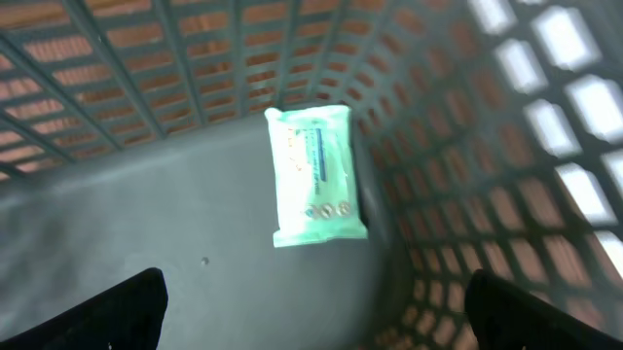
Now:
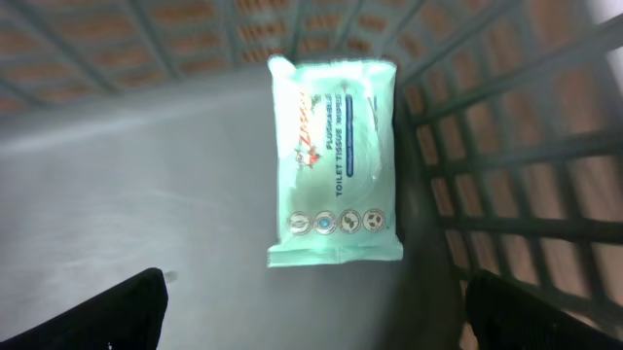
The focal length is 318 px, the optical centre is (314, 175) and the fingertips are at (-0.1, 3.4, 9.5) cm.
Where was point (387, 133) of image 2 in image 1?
[346, 151]
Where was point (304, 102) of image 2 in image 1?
[290, 134]
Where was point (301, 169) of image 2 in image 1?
[291, 178]
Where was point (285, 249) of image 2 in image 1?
[285, 234]
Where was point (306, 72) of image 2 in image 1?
[289, 115]
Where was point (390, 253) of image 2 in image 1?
[358, 233]
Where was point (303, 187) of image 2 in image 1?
[293, 190]
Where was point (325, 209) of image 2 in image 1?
[310, 204]
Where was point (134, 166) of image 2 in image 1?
[177, 186]
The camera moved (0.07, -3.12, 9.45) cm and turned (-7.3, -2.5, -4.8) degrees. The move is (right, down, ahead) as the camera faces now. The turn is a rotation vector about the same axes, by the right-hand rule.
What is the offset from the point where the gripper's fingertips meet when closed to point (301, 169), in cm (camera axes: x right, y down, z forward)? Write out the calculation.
Match in image 1: (291, 178)
Lens distortion: small
Corrected for the turn = (291, 178) rotated by (7.3, 2.5, 4.8) degrees = (306, 136)
Shift in y = 136 - 169 = -33 px
Pixels from centre = 136 - 175 = -39 px
Depth = (focal length * move down - pixels from centre * move ahead) / shift = (318 * (-3.12) - (-39) * 9.45) / (-33) = (-992.16 - (-368.55)) / (-33) = -623.61 / (-33) = 18.9 cm
Right of the camera = (x - centre x) * depth / focal length = (301 - 314) * 18.9 / 318 = -0.8 cm
Down from the camera = (y - centre y) * depth / focal length = (169 - 175) * 18.9 / 318 = -0.4 cm
Offset = (right, down, depth) - fingertips = (-0.8, -0.4, 18.9) - (-0.1, 3.4, 9.5) = (-0.7, -3.8, 9.4) cm
Between the fingers? no
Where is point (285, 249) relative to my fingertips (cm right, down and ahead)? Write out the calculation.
Match in image 1: (285, 234)
Lens distortion: small
Corrected for the turn = (285, 234) rotated by (7.3, 2.5, 4.8) degrees = (296, 191)
Shift in y = 191 - 249 = -58 px
Pixels from centre = 191 - 175 = 16 px
Depth = (focal length * move down - pixels from centre * move ahead) / shift = (318 * (-3.12) - 16 * 9.45) / (-58) = (-992.16 - 151.2) / (-58) = -1143.36 / (-58) = 19.7 cm
Right of the camera = (x - centre x) * depth / focal length = (285 - 314) * 19.7 / 318 = -1.8 cm
Down from the camera = (y - centre y) * depth / focal length = (249 - 175) * 19.7 / 318 = 4.6 cm
Offset = (right, down, depth) - fingertips = (-1.8, 4.6, 19.7) - (-0.1, 3.4, 9.5) = (-1.7, 1.2, 10.2) cm
Between the fingers? no
